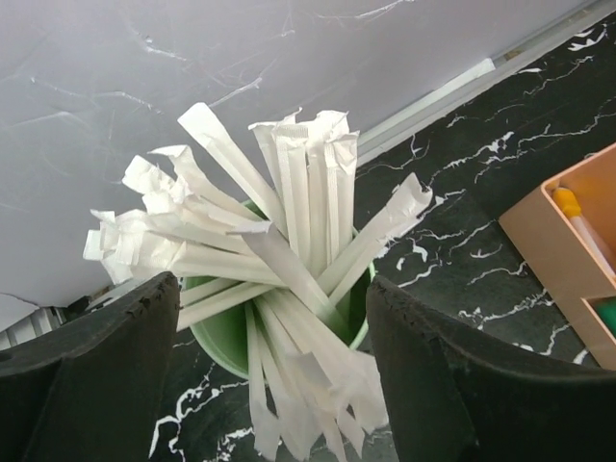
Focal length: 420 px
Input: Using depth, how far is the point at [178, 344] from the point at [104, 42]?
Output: Just about 10.8 in.
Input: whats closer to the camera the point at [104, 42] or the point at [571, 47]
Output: the point at [104, 42]
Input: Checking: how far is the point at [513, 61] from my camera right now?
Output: It's about 16.2 in away.
